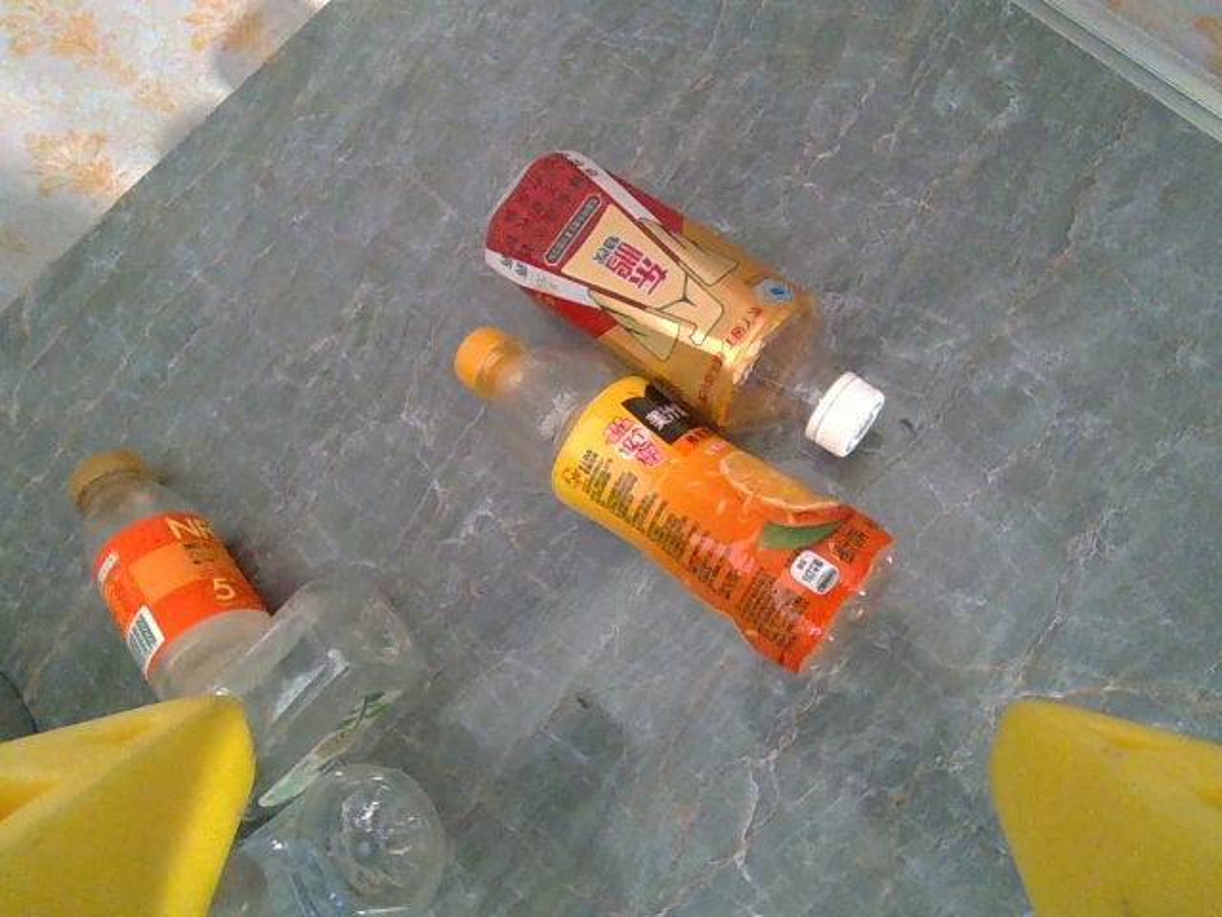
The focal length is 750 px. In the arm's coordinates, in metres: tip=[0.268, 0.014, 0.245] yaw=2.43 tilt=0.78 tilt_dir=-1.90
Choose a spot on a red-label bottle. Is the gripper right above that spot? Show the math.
Red-label bottle: pixel (652, 287)
Where the gripper would land: (818, 673)
Gap right in the picture ≈ -0.047 m
Gap up in the picture ≈ 0.148 m
Picture right, in the arm's axes = (cos(yaw), sin(yaw)) = (cos(2.43), sin(2.43)) = (-0.757, 0.653)
Picture up, in the arm's axes = (-sin(yaw), cos(yaw)) = (-0.653, -0.757)
Move = gap right * picture right + gap up * picture up = -0.047 * (-0.757, 0.653) + 0.148 * (-0.653, -0.757) = (-0.061, -0.143) m
New position = tip + move = (0.268, 0.014) + (-0.061, -0.143) = (0.207, -0.129) m
Distance to move = sqrt((-0.061)^2 + (-0.143)^2) = 0.155 m
Lined up (within 0.02 m)? 0.155 >= 0.02, so no
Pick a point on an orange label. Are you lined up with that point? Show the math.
Orange label: pixel (172, 593)
Where the gripper would land: (818, 673)
Gap right in the picture ≈ -0.285 m
Gap up in the picture ≈ 0.035 m
Picture right, in the arm's axes = (cos(yaw), sin(yaw)) = (cos(2.43), sin(2.43)) = (-0.757, 0.653)
Picture up, in the arm's axes = (-sin(yaw), cos(yaw)) = (-0.653, -0.757)
Move = gap right * picture right + gap up * picture up = -0.285 * (-0.757, 0.653) + 0.035 * (-0.653, -0.757) = (0.193, -0.213) m
New position = tip + move = (0.268, 0.014) + (0.193, -0.213) = (0.461, -0.199) m
Distance to move = sqrt(0.193^2 + (-0.213)^2) = 0.287 m
Lined up (within 0.02 m)? 0.287 >= 0.02, so no
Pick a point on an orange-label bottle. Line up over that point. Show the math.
Orange-label bottle: pixel (726, 526)
Where the gripper would land: (818, 673)
Gap right in the picture ≈ -0.022 m
Gap up in the picture ≈ 0.052 m
Picture right, in the arm's axes = (cos(yaw), sin(yaw)) = (cos(2.43), sin(2.43)) = (-0.757, 0.653)
Picture up, in the arm's axes = (-sin(yaw), cos(yaw)) = (-0.653, -0.757)
Move = gap right * picture right + gap up * picture up = -0.022 * (-0.757, 0.653) + 0.052 * (-0.653, -0.757) = (-0.017, -0.054) m
New position = tip + move = (0.268, 0.014) + (-0.017, -0.054) = (0.251, -0.040) m
Distance to move = sqrt((-0.017)^2 + (-0.054)^2) = 0.057 m
Already lined up (within 0.02 m)? 0.057 >= 0.02, so no
